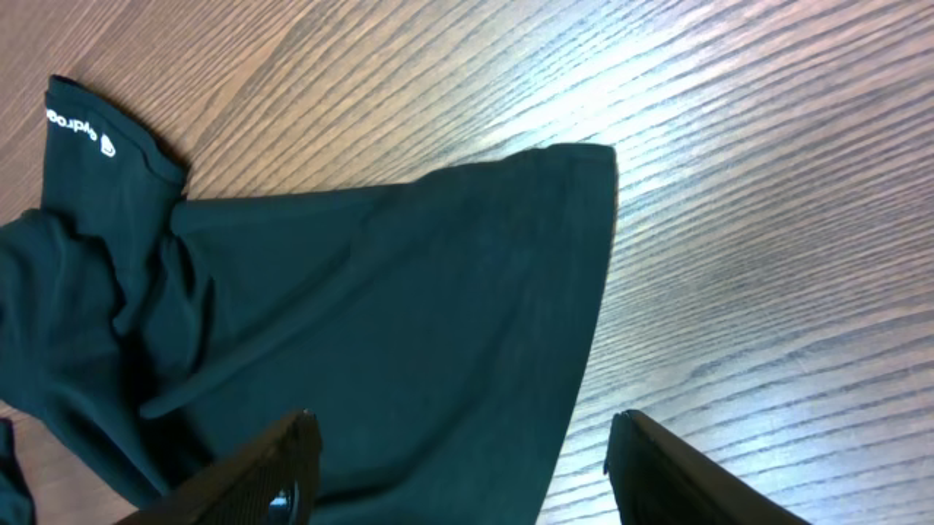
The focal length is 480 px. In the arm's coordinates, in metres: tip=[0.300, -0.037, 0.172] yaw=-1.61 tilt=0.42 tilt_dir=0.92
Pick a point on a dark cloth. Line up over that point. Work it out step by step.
Dark cloth: pixel (384, 306)
Spot straight below the gripper: (577, 266)
Error right in the picture ≈ -0.123 m
Error up in the picture ≈ -0.037 m
Picture right, in the arm's axes = (cos(yaw), sin(yaw)) = (cos(-1.61), sin(-1.61)) = (-0.039, -0.999)
Picture up, in the arm's axes = (-sin(yaw), cos(yaw)) = (0.999, -0.039)
Move = error right * picture right + error up * picture up = -0.123 * (-0.039, -0.999) + (-0.037) * (0.999, -0.039) = (-0.032, 0.124) m
Target = tip + move = (0.300, -0.037) + (-0.032, 0.124) = (0.268, 0.087) m
Distance to move = sqrt((-0.032)^2 + 0.124^2) = 0.128 m
Lined up before the move (within 0.02 m)? 0.128 >= 0.02, so no
